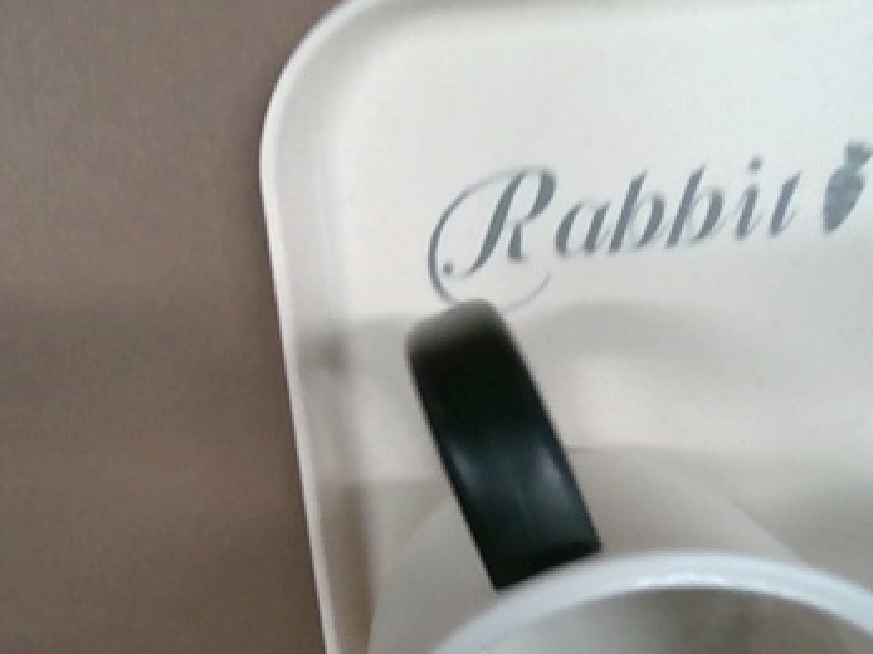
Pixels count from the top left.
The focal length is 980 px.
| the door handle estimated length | not in this picture |
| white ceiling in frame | no |
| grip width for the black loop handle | 1.5 cm |
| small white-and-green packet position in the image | not in the image |
